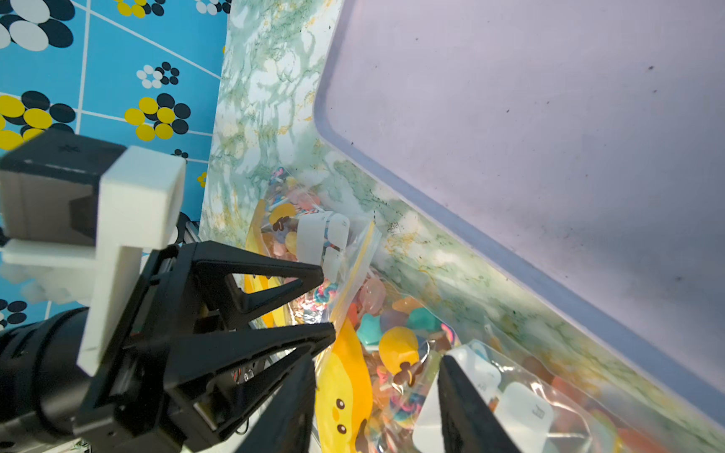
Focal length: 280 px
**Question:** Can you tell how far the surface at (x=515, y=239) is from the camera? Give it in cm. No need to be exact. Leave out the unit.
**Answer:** 16

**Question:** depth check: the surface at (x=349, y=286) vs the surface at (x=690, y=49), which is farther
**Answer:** surface at (x=349, y=286)

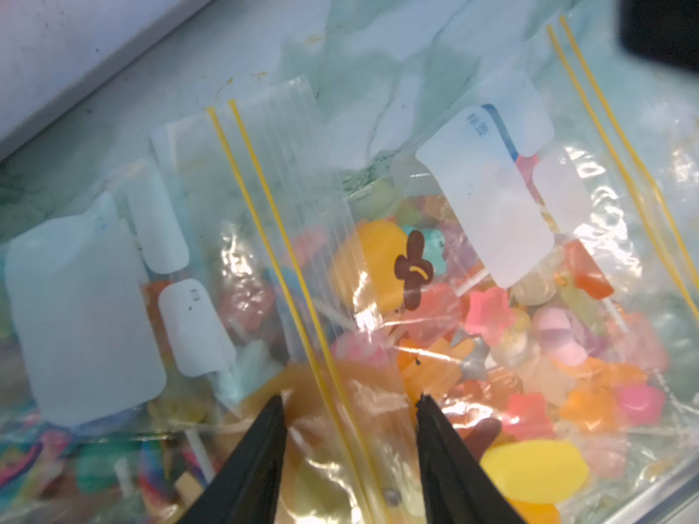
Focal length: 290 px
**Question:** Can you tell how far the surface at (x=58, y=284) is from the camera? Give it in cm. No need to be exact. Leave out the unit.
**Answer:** 8

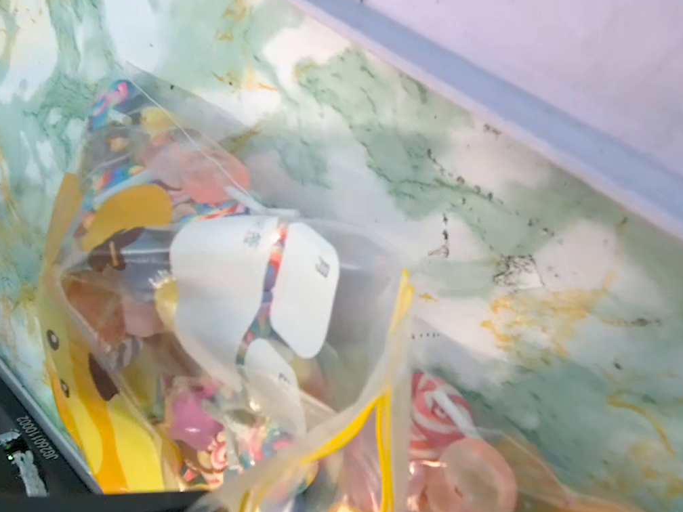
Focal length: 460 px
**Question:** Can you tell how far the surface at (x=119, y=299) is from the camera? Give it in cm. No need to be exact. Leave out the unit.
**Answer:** 16

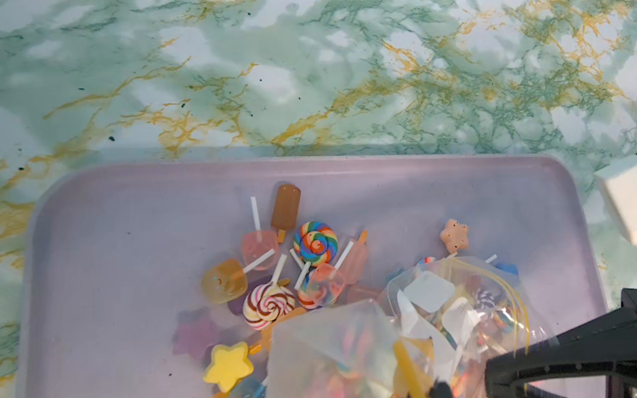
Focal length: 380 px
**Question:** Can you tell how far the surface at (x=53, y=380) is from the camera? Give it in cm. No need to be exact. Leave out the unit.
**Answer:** 23

